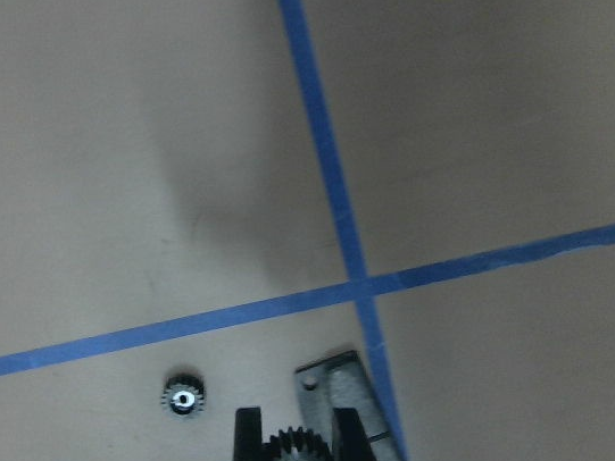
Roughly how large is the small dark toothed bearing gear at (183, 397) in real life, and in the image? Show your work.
Real span ≈ 2.3 cm
Opposite edges: (177, 416), (191, 375)
Span in the image = √((191 − 177)² + (416 − 375)²) = 43 px
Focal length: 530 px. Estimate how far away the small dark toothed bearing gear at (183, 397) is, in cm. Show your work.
Distance = focal length × real span ÷ span in the image = 530 × 2.3 ÷ 43 = 28.3 cm
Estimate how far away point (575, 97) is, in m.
0.24
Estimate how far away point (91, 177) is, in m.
0.25
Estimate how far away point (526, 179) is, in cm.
25.2
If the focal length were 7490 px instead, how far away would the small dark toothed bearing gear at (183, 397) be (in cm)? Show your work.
Distance = focal length × real span ÷ span in the image = 7490 × 2.3 ÷ 43 = 400.6 cm
